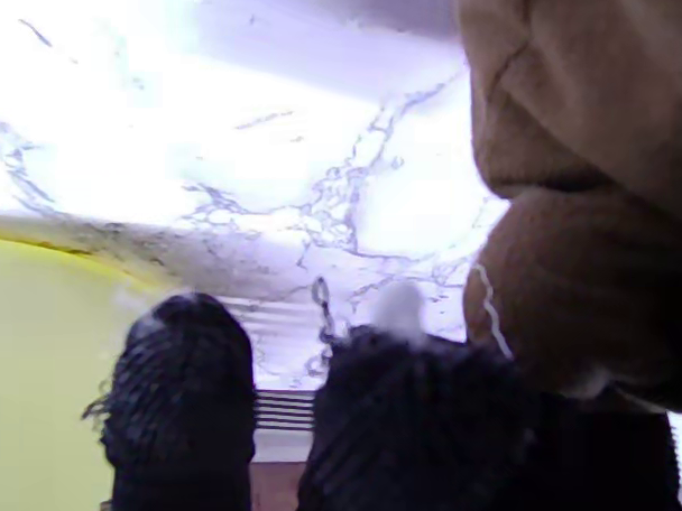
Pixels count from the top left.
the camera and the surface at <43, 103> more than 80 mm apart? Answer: Yes.
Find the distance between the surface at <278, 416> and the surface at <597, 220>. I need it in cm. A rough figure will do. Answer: Straight line: 49 cm.
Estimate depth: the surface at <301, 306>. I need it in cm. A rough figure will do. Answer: It's roughly 33 cm from the lens.
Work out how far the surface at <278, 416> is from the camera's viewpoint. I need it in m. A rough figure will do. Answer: I'd estimate 0.53 m.
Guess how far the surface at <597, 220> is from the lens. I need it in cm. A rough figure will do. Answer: Estimated at 8 cm.
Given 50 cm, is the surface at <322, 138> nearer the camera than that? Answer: Yes.
